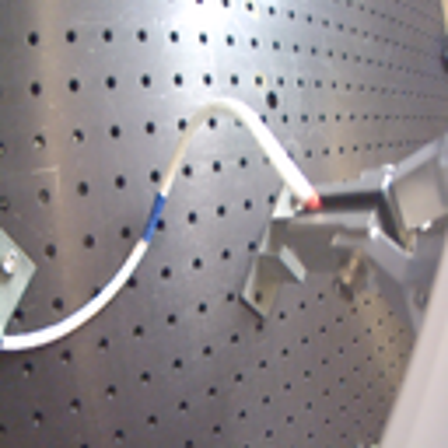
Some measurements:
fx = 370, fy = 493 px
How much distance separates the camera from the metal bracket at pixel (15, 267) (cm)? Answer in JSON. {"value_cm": 18.4}
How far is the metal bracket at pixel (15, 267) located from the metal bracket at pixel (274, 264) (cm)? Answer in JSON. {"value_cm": 18.1}
